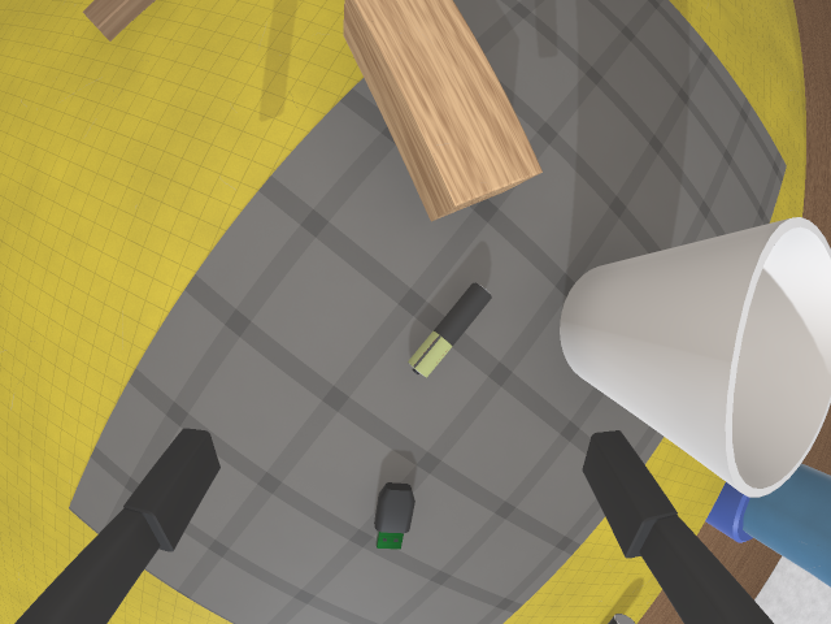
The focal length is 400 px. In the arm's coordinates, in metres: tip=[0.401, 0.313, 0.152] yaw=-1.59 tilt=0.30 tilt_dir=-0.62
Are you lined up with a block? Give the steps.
Block: pixel (439, 100)
Where the gripper would land: (376, 390)
Offset right in the image ≈ 0.018 m
Offset up in the image ≈ 0.110 m
Image right, in the arm's axes = (cos(yaw), sin(yaw)) = (cos(-1.59), sin(-1.59)) = (-0.019, -1.000)
Image up, in the arm's axes = (-sin(yaw), cos(yaw)) = (1.000, -0.019)
Move = offset right · image right + offset up · image up = 0.018 · (-0.019, -1.000) + 0.110 · (1.000, -0.019) = (0.110, -0.020) m
Target = tip + move = (0.401, 0.313) + (0.110, -0.020) = (0.511, 0.293) m
Length of the move = √(0.110² + (-0.020)²) = 0.112 m
Lined up (within 0.02 m)? 0.112 ≥ 0.02, so no
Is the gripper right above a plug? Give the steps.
Plug: pixel (394, 515)
Where the gripper would land: (376, 390)
Offset right in the image ≈ 0.005 m
Offset up in the image ≈ -0.058 m
Image right, in the arm's axes = (cos(yaw), sin(yaw)) = (cos(-1.59), sin(-1.59)) = (-0.019, -1.000)
Image up, in the arm's axes = (-sin(yaw), cos(yaw)) = (1.000, -0.019)
Move = offset right · image right + offset up · image up = 0.005 · (-0.019, -1.000) + (-0.058) · (1.000, -0.019) = (-0.058, -0.004) m
Target = tip + move = (0.401, 0.313) + (-0.058, -0.004) = (0.343, 0.309) m
Length of the move = √((-0.058)² + (-0.004)²) = 0.058 m
Lined up (within 0.02 m)? 0.058 ≥ 0.02, so no
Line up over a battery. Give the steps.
Battery: pixel (449, 329)
Where the gripper would land: (376, 390)
Offset right in the image ≈ 0.029 m
Offset up in the image ≈ 0.028 m
Image right, in the arm's axes = (cos(yaw), sin(yaw)) = (cos(-1.59), sin(-1.59)) = (-0.019, -1.000)
Image up, in the arm's axes = (-sin(yaw), cos(yaw)) = (1.000, -0.019)
Move = offset right · image right + offset up · image up = 0.029 · (-0.019, -1.000) + 0.028 · (1.000, -0.019) = (0.027, -0.030) m
Target = tip + move = (0.401, 0.313) + (0.027, -0.030) = (0.428, 0.283) m
Length of the move = √(0.027² + (-0.030)²) = 0.040 m
Lined up before moving (within 0.02 m)? 0.040 ≥ 0.02, so no
